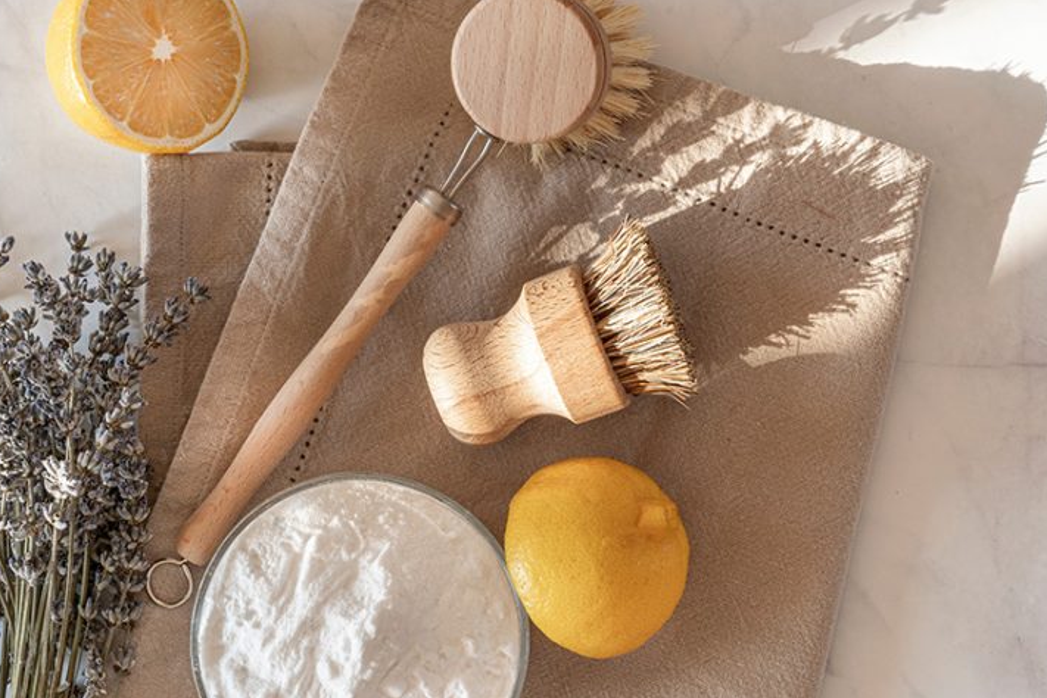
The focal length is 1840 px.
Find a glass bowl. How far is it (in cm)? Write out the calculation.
Location: (228, 548)
Endpoints: (195, 684), (516, 595)
Size in pixels = √((516 - 195)² + (684 - 595)²) = 333 px
Physical size ≈ 10.6 cm
Depth = focal length × physical size / size in pixels = 1840 × 10.6 / 333 = 58.6 cm
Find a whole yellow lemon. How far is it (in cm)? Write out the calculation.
Location: (597, 555)
Endpoints: (561, 460), (629, 650)
Size in pixels = √((629 - 561)² + (650 - 460)²) = 202 px
Physical size ≈ 6.3 cm
Depth = focal length × physical size / size in pixels = 1840 × 6.3 / 202 = 57.4 cm
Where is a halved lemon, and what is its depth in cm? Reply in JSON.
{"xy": [147, 50], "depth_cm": 60.7}
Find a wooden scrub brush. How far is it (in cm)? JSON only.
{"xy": [516, 99], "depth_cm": 58.7}
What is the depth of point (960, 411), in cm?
63.9
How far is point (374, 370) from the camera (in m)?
0.62
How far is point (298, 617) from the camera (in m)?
0.58
